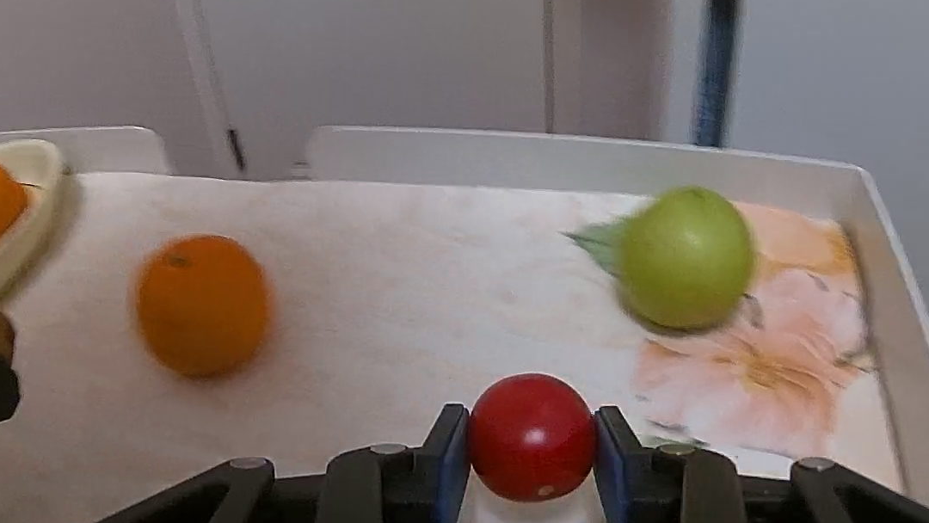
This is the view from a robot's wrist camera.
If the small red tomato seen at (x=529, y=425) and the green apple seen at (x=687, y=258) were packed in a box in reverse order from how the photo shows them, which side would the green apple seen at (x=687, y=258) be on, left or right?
left
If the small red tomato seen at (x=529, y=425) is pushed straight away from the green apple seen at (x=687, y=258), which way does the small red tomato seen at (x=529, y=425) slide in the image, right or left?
left
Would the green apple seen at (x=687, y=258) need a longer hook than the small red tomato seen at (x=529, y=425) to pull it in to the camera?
yes
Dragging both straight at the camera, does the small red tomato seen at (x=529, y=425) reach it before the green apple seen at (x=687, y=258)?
yes
